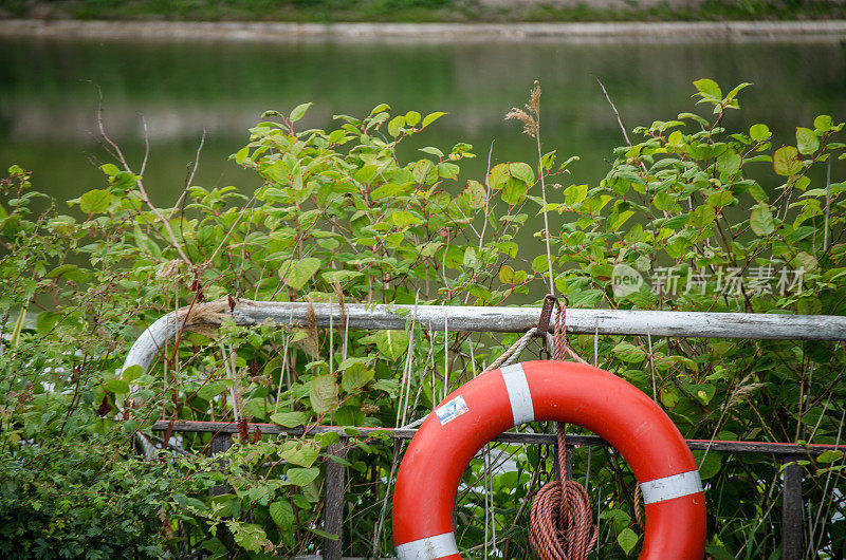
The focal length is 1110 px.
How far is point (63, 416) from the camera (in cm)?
241.1
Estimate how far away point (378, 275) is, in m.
2.909
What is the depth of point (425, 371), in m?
2.752
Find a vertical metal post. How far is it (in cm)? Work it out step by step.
Position in the image: (334, 502)
Edges: (332, 559), (342, 439)
Apparent size = √((342 - 332)² + (559 - 439)²) = 120 px
True size ≈ 28.8 cm
Distance from the camera = focal length × true size / apparent size = 1110 × 28.8 / 120 = 266.4 cm
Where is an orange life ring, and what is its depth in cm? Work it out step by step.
Position in the image: (549, 404)
Edges: (405, 452), (691, 454)
Apparent size = √((691 - 405)² + (454 - 452)²) = 286 px
True size ≈ 64.7 cm
Distance from the camera = focal length × true size / apparent size = 1110 × 64.7 / 286 = 251.1 cm
